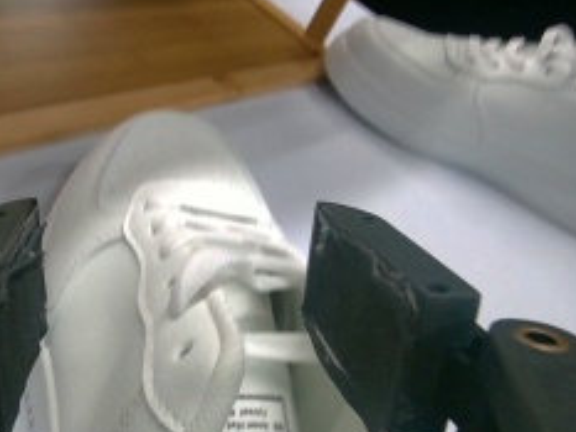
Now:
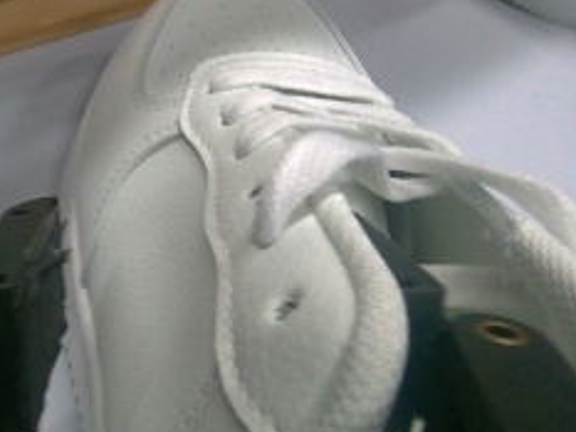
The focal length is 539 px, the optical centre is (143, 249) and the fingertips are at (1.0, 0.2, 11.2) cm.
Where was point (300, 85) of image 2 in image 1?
[208, 207]
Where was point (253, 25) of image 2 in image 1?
[180, 159]
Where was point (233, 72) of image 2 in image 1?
[162, 195]
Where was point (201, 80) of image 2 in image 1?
[139, 199]
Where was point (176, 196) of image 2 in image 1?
[118, 282]
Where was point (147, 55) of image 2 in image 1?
[101, 176]
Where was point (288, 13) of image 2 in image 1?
[207, 150]
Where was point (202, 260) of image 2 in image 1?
[135, 323]
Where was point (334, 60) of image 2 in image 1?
[237, 187]
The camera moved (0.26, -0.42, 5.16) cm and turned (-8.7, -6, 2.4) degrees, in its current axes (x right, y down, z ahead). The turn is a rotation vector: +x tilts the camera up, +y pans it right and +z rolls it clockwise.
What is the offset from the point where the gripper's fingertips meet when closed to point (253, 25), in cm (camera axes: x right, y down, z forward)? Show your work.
Match in image 1: (180, 159)
Lens distortion: small
Corrected for the turn = (180, 159) rotated by (8.7, 6, -2.4) degrees = (234, 67)
Shift in y = 67 - 25 = 42 px
Pixels from centre = 67 - 249 = -182 px
Depth = (focal length × move down - pixels from centre × move ahead) / shift = (539 × (-0.42) - (-182) × 5.16) / 42 = (-226.38 - (-939.12)) / 42 = 712.74 / 42 = 17.0 cm
Right of the camera = (x - centre x) × depth / focal length = (253 - 143) × 17.0 / 539 = 3.5 cm
Down from the camera = (y - centre y) × depth / focal length = (25 - 249) × 17.0 / 539 = -7.1 cm
From the fingertips = (right, down, depth) - fingertips = (3.5, -7.1, 17.0) - (1.0, 0.2, 11.2) = (2.5, -7.3, 5.8) cm
If I closed now, would that point be between the fingertips? no
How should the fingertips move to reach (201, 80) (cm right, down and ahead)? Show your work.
Match in image 1: (139, 199)
Lens distortion: small
Corrected for the turn = (139, 199) rotated by (8.7, 6, -2.4) degrees = (192, 113)
Shift in y = 113 - 80 = 33 px
Pixels from centre = 113 - 249 = -136 px
Depth = (focal length × move down - pixels from centre × move ahead) / shift = (539 × (-0.42) - (-136) × 5.16) / 33 = (-226.38 - (-701.76)) / 33 = 475.38 / 33 = 14.4 cm
Right of the camera = (x - centre x) × depth / focal length = (201 - 143) × 14.4 / 539 = 1.5 cm
Down from the camera = (y - centre y) × depth / focal length = (80 - 249) × 14.4 / 539 = -4.5 cm
From the fingertips = (right, down, depth) - fingertips = (1.5, -4.5, 14.4) - (1.0, 0.2, 11.2) = (0.5, -4.7, 3.2) cm
If I closed now, would that point be between the fingertips? no
